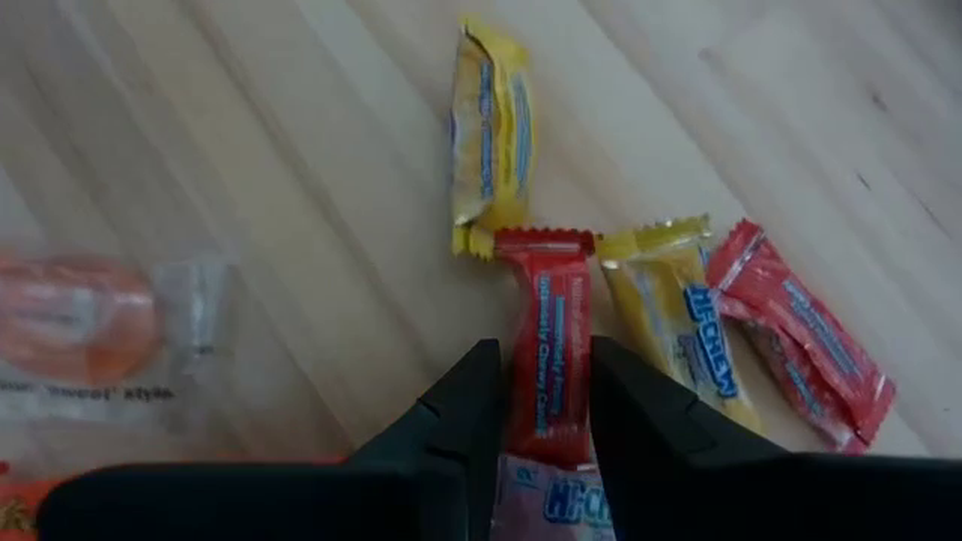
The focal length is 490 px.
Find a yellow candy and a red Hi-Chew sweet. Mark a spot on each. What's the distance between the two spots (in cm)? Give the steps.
Yellow candy: at (492, 119), depth ≈ 11.0 cm
Red Hi-Chew sweet: at (839, 391), depth ≈ 11.7 cm
Offset in the image plane ≈ 10.6 cm
Depth offset = 11.7 − 11.0 = 0.7 cm
Total distance = √(offset in the image plane² + depth offset²) = √(10.6² + 0.7²) = 10.6 cm
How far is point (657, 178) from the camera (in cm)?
13.1
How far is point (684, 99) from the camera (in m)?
0.138
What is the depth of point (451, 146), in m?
0.121
